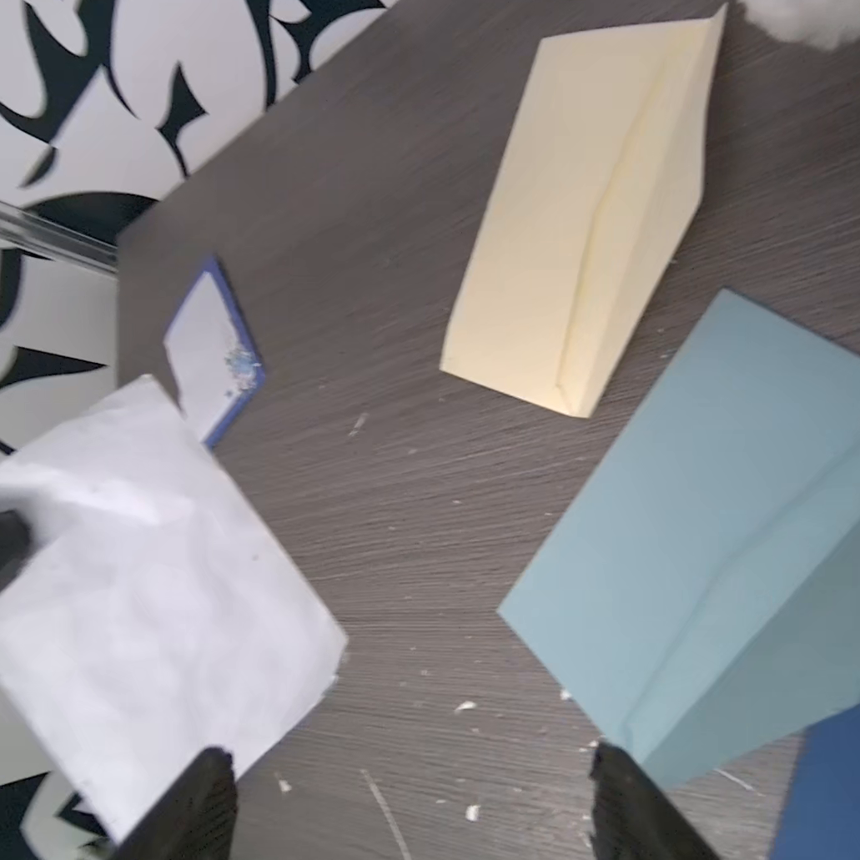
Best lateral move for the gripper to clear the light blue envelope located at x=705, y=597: left.
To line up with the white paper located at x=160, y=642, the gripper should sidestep left.
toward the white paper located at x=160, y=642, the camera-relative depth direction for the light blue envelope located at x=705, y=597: closer
